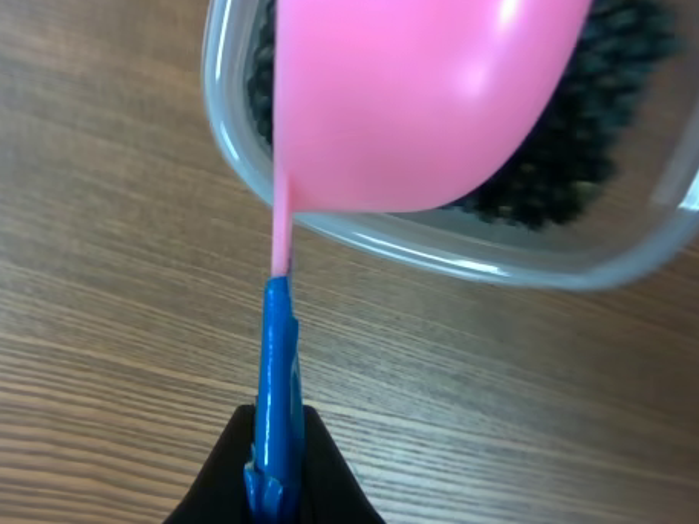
The straight-line distance between the gripper tips and the bowl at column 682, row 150 is 15.7 cm.
